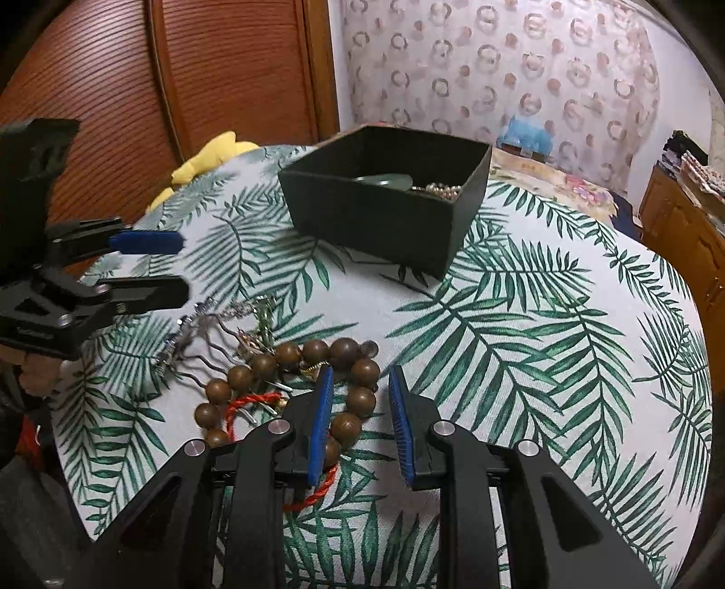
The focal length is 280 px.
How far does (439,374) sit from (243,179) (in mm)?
338

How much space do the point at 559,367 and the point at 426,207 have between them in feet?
0.380

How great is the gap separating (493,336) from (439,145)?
0.178 metres

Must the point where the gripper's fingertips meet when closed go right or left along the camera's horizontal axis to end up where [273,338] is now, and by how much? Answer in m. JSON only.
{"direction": "left", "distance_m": 0.052}

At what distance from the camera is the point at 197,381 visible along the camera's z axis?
0.455 ft

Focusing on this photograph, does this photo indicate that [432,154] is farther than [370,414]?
Yes

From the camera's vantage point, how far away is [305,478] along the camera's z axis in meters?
0.065

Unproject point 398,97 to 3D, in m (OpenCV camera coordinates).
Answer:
(0.283, -1.577, 1.669)

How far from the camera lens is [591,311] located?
143mm

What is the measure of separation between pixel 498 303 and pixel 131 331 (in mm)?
273

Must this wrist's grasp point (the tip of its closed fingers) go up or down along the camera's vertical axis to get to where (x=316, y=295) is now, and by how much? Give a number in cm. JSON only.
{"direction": "up", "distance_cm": 4.3}

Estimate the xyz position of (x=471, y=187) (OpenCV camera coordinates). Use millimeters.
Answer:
(70, -75, 155)

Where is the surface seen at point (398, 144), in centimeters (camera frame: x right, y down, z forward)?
(3.6, -15.5, 23.5)

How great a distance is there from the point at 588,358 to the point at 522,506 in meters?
0.122

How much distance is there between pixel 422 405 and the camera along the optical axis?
93 millimetres

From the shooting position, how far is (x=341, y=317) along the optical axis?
0.161 m

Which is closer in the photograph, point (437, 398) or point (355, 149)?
point (437, 398)

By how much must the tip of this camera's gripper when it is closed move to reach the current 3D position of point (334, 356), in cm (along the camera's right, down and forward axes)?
(-1.4, -1.2, 0.2)

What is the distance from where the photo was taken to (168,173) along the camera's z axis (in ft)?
2.386

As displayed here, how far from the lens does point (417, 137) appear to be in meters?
0.222

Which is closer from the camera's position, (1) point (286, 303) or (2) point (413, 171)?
(1) point (286, 303)

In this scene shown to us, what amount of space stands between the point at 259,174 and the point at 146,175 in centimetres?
72.4

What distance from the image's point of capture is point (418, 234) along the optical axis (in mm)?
156

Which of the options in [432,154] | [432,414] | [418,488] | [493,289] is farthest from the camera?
[432,154]

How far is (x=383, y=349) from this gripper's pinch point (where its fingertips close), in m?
0.024

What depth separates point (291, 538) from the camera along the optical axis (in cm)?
8.7

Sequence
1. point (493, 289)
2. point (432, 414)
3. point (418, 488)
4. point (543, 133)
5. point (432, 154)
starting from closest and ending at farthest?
point (418, 488) → point (432, 414) → point (493, 289) → point (432, 154) → point (543, 133)
